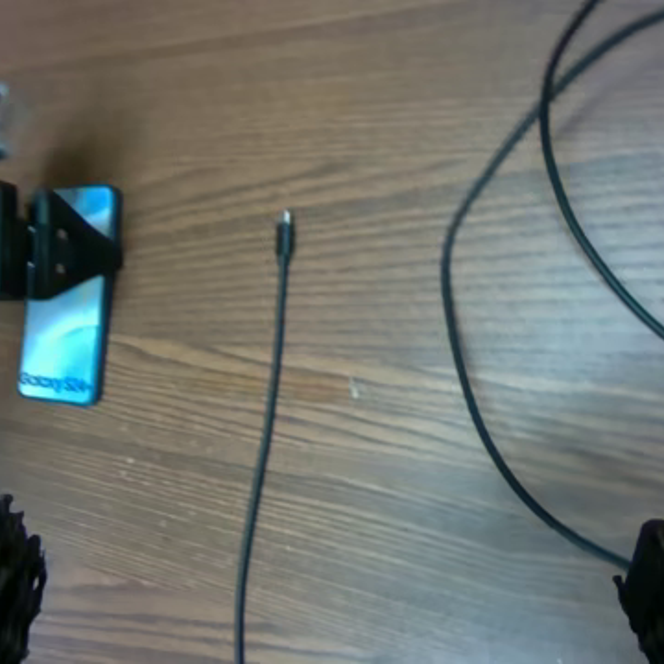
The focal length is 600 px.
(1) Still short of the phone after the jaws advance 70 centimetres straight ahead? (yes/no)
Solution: No
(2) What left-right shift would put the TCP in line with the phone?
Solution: Left by 20.1 centimetres
